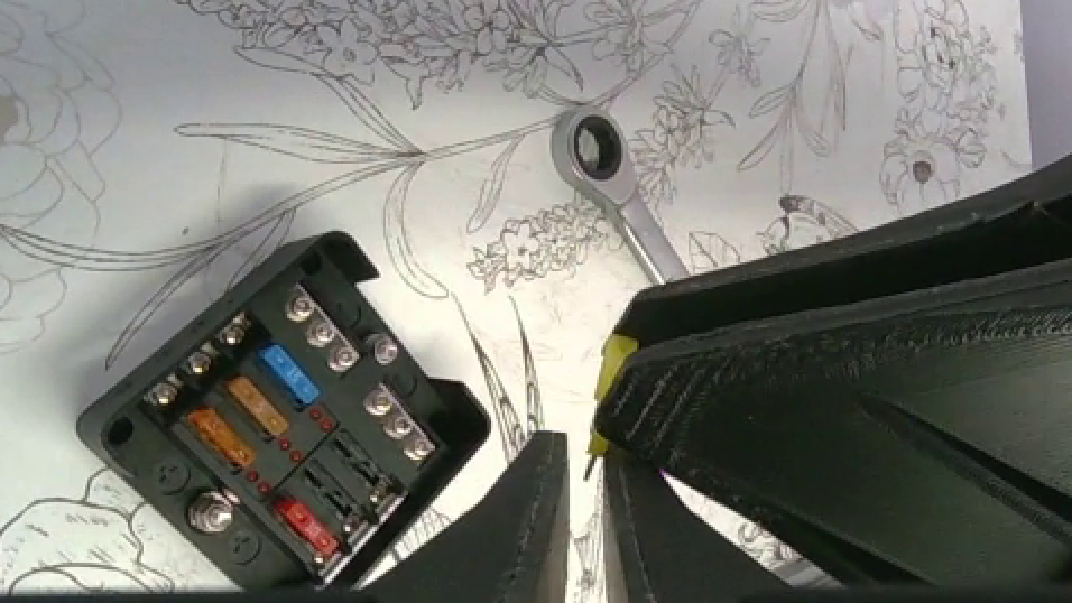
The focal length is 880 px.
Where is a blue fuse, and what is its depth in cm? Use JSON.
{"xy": [281, 364], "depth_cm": 24.5}
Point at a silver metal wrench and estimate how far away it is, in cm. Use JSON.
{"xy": [588, 146], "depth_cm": 36.4}
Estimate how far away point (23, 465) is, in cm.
23.2
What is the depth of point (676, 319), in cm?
14.3
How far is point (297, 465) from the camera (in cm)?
25.6
